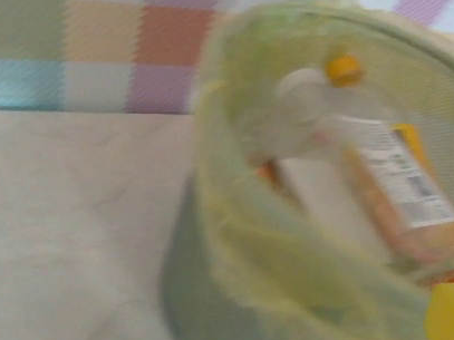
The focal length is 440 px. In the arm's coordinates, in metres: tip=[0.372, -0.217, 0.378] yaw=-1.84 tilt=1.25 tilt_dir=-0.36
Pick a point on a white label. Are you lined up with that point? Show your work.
White label: pixel (415, 194)
Where the gripper would land if lowered vertically: below the picture
Gap right in the picture ≈ 0.156 m
Gap up in the picture ≈ 0.123 m
Picture right, in the arm's axes = (cos(yaw), sin(yaw)) = (cos(-1.84), sin(-1.84)) = (-0.266, -0.964)
Picture up, in the arm's axes = (-sin(yaw), cos(yaw)) = (0.964, -0.266)
Move = gap right × picture right + gap up × picture up = 0.156 × (-0.266, -0.964) + 0.123 × (0.964, -0.266) = (0.077, -0.183) m
New position = tip + move = (0.372, -0.217) + (0.077, -0.183) = (0.449, -0.400) m
Distance to move = √(0.077² + (-0.183)²) = 0.199 m
Lined up (within 0.02 m)? 0.199 ≥ 0.02, so no
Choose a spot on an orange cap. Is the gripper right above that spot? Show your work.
Orange cap: pixel (344, 69)
Where the gripper would land if lowered vertically: below the picture
Gap right in the picture ≈ 0.156 m
Gap up in the picture ≈ 0.273 m
Picture right, in the arm's axes = (cos(yaw), sin(yaw)) = (cos(-1.84), sin(-1.84)) = (-0.266, -0.964)
Picture up, in the arm's axes = (-sin(yaw), cos(yaw)) = (0.964, -0.266)
Move = gap right × picture right + gap up × picture up = 0.156 × (-0.266, -0.964) + 0.273 × (0.964, -0.266) = (0.222, -0.223) m
New position = tip + move = (0.372, -0.217) + (0.222, -0.223) = (0.594, -0.440) m
Distance to move = √(0.222² + (-0.223)²) = 0.315 m
Lined up (within 0.02 m)? 0.315 ≥ 0.02, so no
